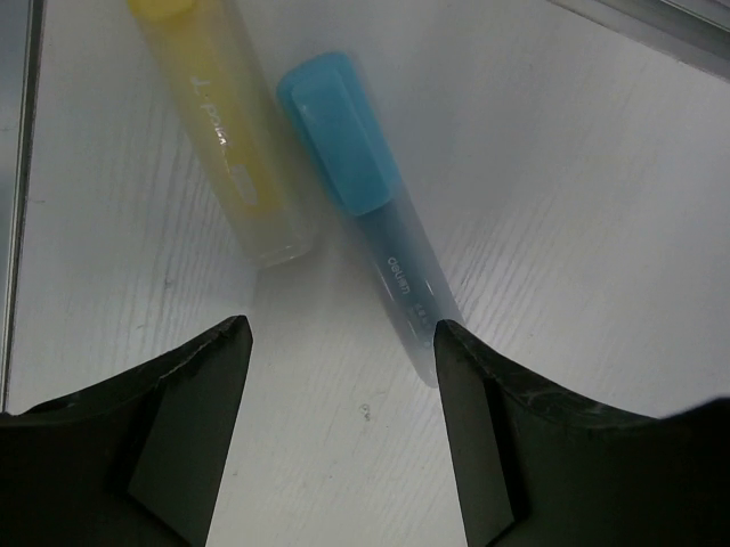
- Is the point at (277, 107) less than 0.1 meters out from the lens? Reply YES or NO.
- NO.
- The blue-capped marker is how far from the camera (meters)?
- 0.153 meters.
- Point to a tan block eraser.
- I can't answer that: there isn't a tan block eraser in the photo.
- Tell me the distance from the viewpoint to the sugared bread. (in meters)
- I can't find the sugared bread in this picture.
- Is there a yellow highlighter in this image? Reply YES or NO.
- YES.
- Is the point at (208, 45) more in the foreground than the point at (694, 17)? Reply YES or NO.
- YES.
